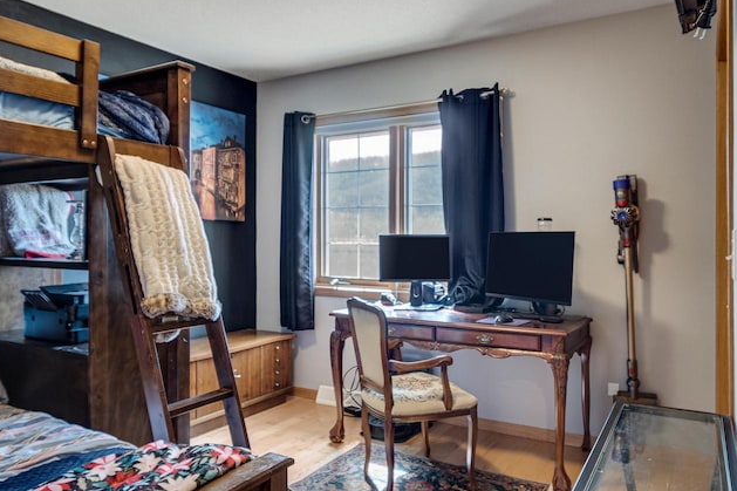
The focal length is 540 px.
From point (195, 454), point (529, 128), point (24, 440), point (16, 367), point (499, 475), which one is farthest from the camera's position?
point (529, 128)

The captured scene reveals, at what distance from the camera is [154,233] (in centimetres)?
186

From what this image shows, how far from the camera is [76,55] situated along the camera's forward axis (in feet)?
6.07

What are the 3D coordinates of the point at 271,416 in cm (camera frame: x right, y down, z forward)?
(-68, 120, 381)

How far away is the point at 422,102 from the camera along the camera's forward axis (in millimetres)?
3668

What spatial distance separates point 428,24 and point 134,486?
9.44 ft

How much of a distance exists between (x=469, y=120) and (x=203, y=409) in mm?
2506

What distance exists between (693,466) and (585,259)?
2023 mm

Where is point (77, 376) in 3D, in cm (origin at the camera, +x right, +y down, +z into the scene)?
(-112, 51, 209)

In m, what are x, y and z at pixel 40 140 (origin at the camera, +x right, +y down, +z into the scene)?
(-1.07, -0.34, 1.78)

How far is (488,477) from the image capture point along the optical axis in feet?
9.28

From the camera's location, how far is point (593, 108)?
10.4 feet

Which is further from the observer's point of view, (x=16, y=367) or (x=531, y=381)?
(x=531, y=381)

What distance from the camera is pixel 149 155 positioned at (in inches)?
83.8

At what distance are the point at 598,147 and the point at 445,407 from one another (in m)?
1.75

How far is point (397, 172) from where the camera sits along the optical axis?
151 inches

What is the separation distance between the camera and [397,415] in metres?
2.54

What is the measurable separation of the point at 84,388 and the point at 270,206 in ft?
8.18

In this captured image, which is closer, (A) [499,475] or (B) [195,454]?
(B) [195,454]

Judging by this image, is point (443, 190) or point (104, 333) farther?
point (443, 190)

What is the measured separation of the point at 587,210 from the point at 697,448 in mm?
2010

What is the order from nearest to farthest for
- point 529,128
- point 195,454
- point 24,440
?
point 195,454
point 24,440
point 529,128

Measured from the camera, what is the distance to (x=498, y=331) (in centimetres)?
281
